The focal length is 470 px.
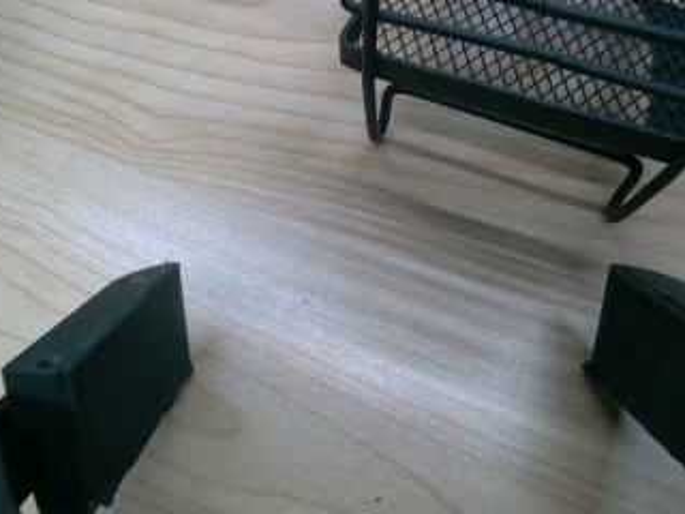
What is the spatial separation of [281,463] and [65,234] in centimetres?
7.6

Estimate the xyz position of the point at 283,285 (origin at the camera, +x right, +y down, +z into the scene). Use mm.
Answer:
(-13, 7, 107)

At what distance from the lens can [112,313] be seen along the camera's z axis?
0.069 meters

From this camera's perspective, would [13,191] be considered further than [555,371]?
Yes

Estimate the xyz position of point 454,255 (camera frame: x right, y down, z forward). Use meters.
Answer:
(0.027, 0.000, 0.110)

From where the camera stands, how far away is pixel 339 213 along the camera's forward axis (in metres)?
0.116

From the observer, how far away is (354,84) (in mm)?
137

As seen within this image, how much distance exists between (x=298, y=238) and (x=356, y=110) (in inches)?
1.76

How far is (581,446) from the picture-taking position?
0.295 ft

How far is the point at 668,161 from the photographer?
0.087 m

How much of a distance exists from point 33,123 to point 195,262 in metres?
0.069

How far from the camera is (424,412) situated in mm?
94

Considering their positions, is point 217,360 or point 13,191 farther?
point 13,191

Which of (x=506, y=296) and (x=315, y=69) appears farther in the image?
(x=315, y=69)

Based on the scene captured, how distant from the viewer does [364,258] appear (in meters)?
0.110

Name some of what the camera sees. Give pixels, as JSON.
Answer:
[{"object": "black wire basket", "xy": [566, 65]}]

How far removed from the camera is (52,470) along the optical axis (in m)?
0.061
